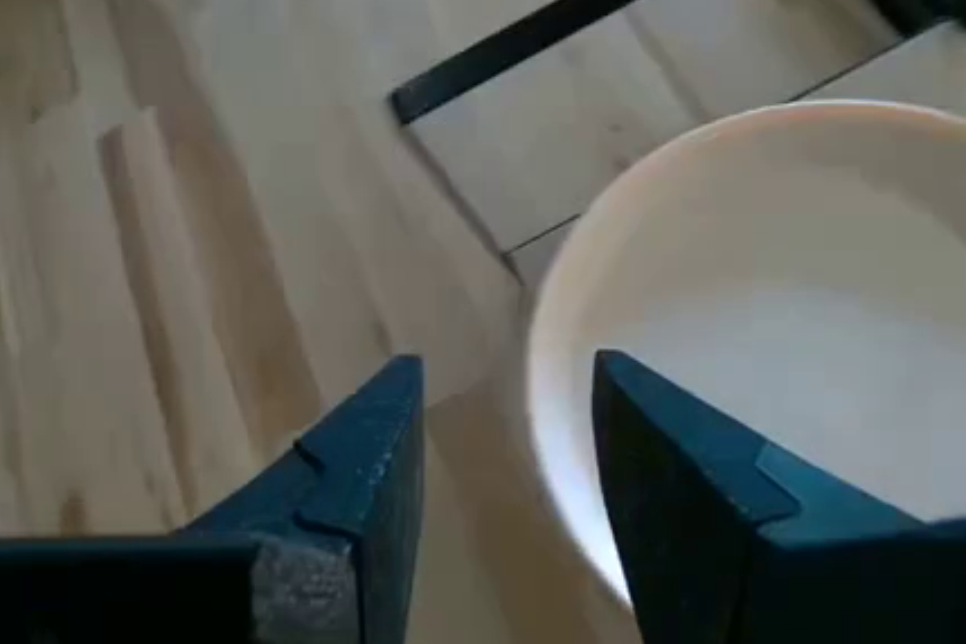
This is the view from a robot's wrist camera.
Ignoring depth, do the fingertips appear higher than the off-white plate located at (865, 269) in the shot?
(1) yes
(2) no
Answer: (2) no
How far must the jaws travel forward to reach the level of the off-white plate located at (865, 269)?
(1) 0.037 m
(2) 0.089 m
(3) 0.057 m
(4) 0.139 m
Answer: (4) 0.139 m
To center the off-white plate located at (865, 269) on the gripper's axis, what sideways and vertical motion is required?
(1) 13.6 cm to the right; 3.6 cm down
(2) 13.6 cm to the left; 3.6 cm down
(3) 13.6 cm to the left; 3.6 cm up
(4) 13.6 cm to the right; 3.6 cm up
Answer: (1) 13.6 cm to the right; 3.6 cm down
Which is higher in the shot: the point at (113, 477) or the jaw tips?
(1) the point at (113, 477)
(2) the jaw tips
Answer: (2) the jaw tips
